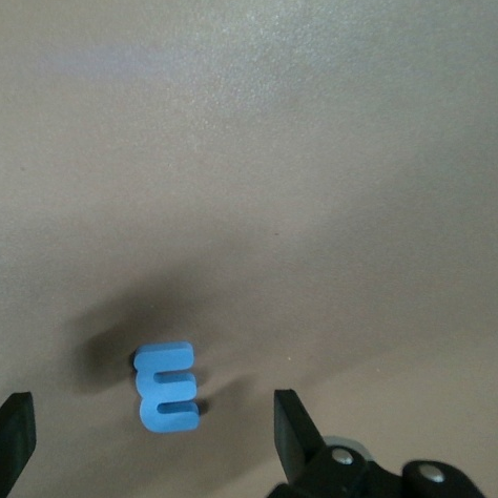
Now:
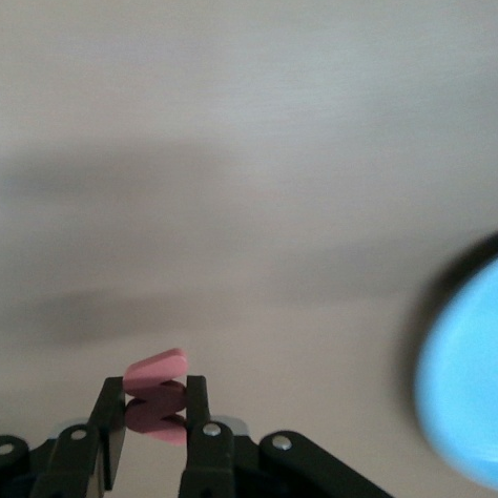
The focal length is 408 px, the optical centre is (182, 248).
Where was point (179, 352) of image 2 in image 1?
moved
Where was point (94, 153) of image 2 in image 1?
out of view
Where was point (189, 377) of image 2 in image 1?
on the gripper
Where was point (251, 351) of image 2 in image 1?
[406, 32]
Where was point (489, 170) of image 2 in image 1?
out of view
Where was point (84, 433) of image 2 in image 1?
on the gripper
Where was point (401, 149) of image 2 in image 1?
out of view
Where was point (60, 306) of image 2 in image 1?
[43, 80]
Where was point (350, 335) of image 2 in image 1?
out of view
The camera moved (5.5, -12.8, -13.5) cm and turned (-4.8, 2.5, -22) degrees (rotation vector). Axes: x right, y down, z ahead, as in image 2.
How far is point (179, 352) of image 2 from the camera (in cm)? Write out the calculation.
Match in image 1: it moved, so can't triangulate
Estimated depth ≈ 15.1 cm
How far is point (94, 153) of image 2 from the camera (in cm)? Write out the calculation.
Match in image 1: out of view, so can't triangulate
Estimated depth ≈ 24.7 cm
